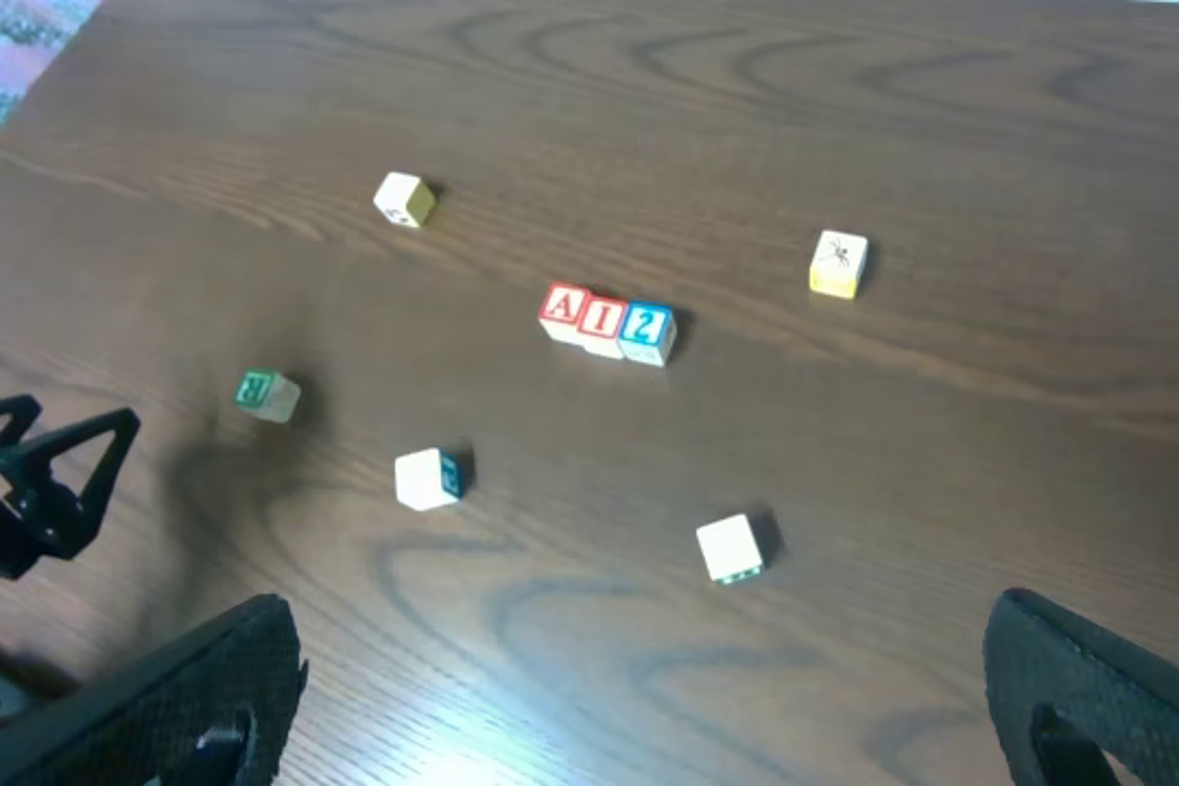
<question>how wide the cube at (649, 324) is?</question>
<answer>3.5 centimeters</answer>
<question>Depth estimate for the block at (839, 258), please.</question>
<answer>46.0 centimeters</answer>
